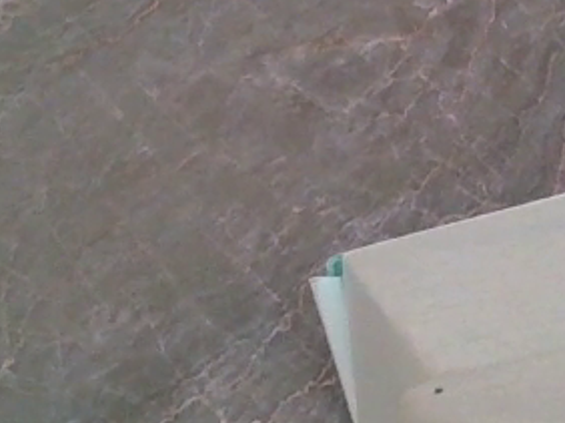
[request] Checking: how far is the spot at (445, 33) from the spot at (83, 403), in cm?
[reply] 15.5 cm
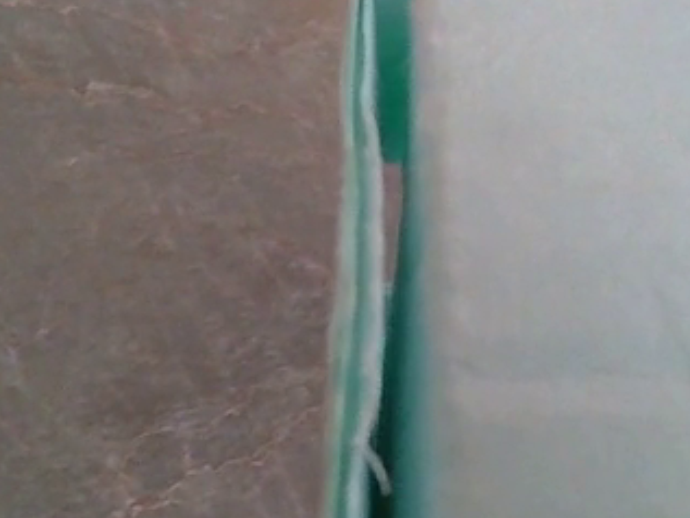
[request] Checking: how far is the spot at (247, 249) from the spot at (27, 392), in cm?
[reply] 12.4 cm
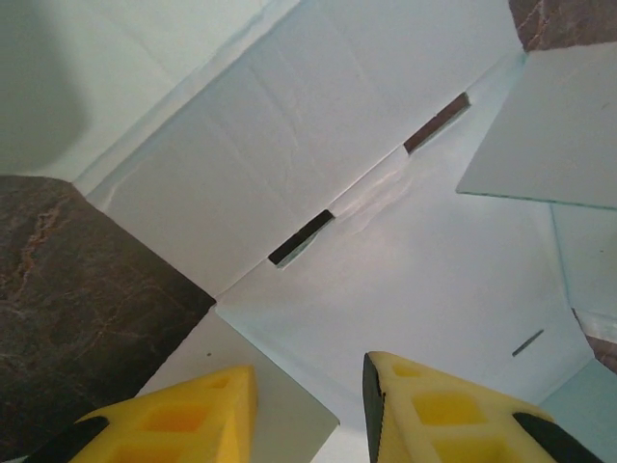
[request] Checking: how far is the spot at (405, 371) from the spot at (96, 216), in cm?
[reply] 8.4 cm
